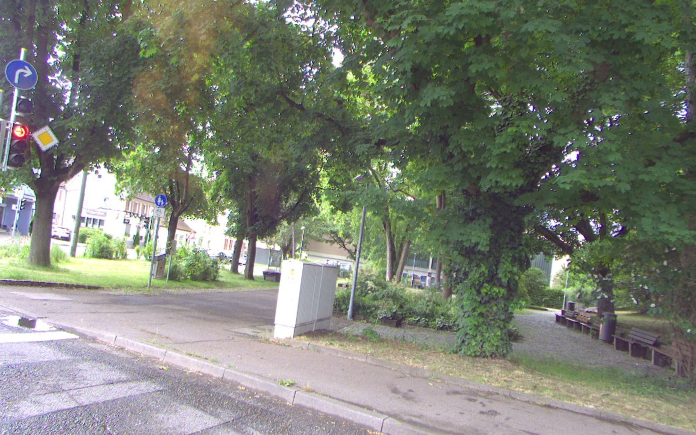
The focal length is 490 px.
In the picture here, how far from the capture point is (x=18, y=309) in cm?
789

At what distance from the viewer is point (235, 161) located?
21.6m

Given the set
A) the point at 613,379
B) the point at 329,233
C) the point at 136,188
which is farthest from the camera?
the point at 329,233

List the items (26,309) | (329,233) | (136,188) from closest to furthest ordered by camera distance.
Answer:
(26,309)
(136,188)
(329,233)

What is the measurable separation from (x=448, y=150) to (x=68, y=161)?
1224 cm

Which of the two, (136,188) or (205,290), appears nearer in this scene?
(205,290)

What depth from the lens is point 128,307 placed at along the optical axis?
33.7 feet

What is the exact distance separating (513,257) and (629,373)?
4.23 metres

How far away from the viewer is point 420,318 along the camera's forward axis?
15339 mm

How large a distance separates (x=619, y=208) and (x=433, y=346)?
4.89 meters

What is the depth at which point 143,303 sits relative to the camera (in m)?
11.4

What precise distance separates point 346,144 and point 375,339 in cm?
379

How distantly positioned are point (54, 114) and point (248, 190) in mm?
9407

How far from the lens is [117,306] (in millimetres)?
10155

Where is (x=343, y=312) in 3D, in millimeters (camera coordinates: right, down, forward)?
(-148, 2763, 14478)

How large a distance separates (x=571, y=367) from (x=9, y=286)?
40.1 feet

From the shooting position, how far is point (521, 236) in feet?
28.1

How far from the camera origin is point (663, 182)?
19.4 feet

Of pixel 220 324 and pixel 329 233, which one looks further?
pixel 329 233

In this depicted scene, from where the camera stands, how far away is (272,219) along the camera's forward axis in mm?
26768

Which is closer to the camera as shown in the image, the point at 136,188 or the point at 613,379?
the point at 613,379

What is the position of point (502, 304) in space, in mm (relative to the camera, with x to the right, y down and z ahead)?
(2665, 1464, 8491)

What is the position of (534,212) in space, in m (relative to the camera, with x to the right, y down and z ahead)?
(3.21, -0.06, 8.58)
